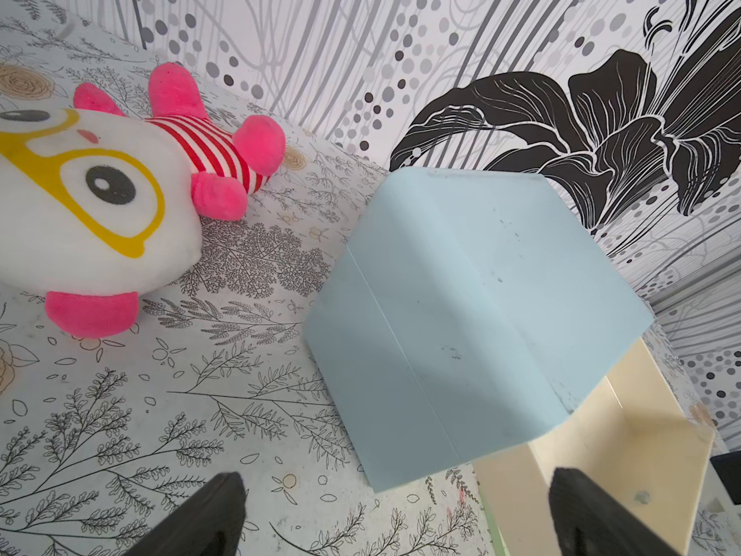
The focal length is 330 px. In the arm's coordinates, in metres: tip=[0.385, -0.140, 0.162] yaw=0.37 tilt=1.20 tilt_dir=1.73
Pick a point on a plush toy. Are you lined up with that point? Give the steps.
Plush toy: at (67, 197)
Spot straight below the gripper: (268, 534)
Gap right in the image ≈ -0.147 m
Gap up in the image ≈ 0.122 m
Image right, in the arm's axes = (cos(yaw), sin(yaw)) = (cos(0.37), sin(0.37)) = (0.932, 0.362)
Image up, in the arm's axes = (-sin(yaw), cos(yaw)) = (-0.362, 0.932)
Move = gap right * image right + gap up * image up = -0.147 * (0.932, 0.362) + 0.122 * (-0.362, 0.932) = (-0.181, 0.060) m
New position = tip + move = (0.385, -0.140) + (-0.181, 0.060) = (0.204, -0.080) m
Length of the move = sqrt((-0.181)^2 + 0.060^2) = 0.191 m
Lined up (within 0.02 m)? 0.191 >= 0.02, so no
